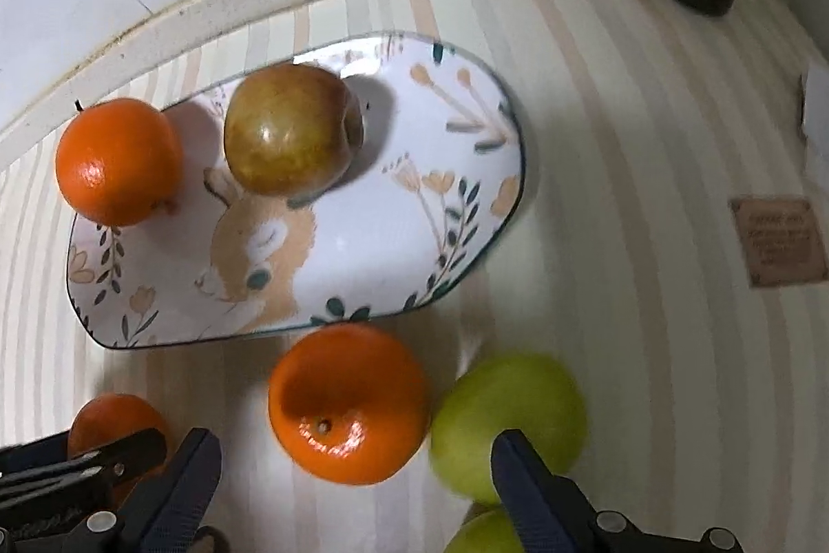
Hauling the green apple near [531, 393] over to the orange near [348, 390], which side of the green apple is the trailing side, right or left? right
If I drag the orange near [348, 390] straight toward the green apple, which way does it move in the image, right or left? right
